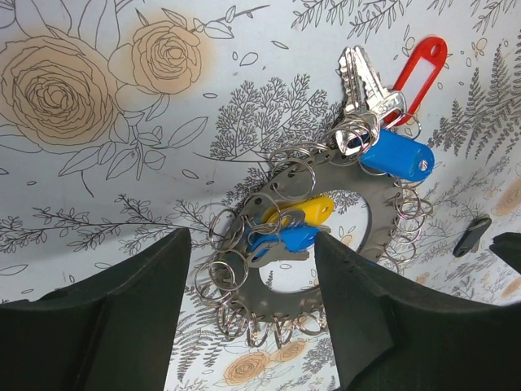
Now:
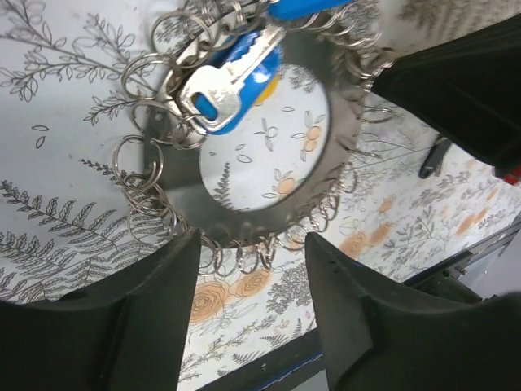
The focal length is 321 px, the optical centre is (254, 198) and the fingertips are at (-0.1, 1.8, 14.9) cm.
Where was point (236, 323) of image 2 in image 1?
[275, 382]
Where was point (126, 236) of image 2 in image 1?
[192, 326]
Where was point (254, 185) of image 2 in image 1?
[293, 280]
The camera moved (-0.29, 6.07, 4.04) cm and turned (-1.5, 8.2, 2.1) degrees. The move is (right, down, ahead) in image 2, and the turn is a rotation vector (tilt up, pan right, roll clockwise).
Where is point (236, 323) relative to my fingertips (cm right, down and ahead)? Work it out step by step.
Match in image 1: (275, 382)
Lens distortion: small
With the camera's turn undone = (275, 382) rotated by (1.5, -8.2, -2.1) degrees = (236, 371)
Shift in y = 371 − 323 = 48 px
Pixels from centre = 371 − 198 = 173 px
Depth = (focal length × move down − pixels from centre × move ahead) ÷ shift = (321 × 6.07 − 173 × 4.04) ÷ 48 = (1948.47 − 698.92) ÷ 48 = 1249.55 ÷ 48 = 26.0 cm
Right of the camera = (x − centre x) × depth ÷ focal length = (236 − 254) × 26.0 ÷ 321 = -1.5 cm
Down from the camera = (y − centre y) × depth ÷ focal length = (323 − 198) × 26.0 ÷ 321 = 10.1 cm
Offset = (right, down, depth) − fingertips = (-1.5, 10.1, 26.0) − (-0.1, 1.8, 14.9) = (-1.4, 8.3, 11.1) cm
Between the fingers? no
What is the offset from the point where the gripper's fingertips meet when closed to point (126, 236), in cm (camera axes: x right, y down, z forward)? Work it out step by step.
Match in image 1: (192, 326)
Lens distortion: small
With the camera's turn undone = (192, 326) rotated by (1.5, -8.2, -2.1) degrees = (148, 324)
Shift in y = 324 − 236 = 88 px
Pixels from centre = 324 − 198 = 126 px
Depth = (focal length × move down − pixels from centre × move ahead) ÷ shift = (321 × 6.07 − 126 × 4.04) ÷ 88 = (1948.47 − 509.04) ÷ 88 = 1439.43 ÷ 88 = 16.4 cm
Right of the camera = (x − centre x) × depth ÷ focal length = (126 − 254) × 16.4 ÷ 321 = -6.5 cm
Down from the camera = (y − centre y) × depth ÷ focal length = (236 − 198) × 16.4 ÷ 321 = 1.9 cm
Offset = (right, down, depth) − fingertips = (-6.5, 1.9, 16.4) − (-0.1, 1.8, 14.9) = (-6.4, 0.1, 1.5) cm
Between the fingers? no
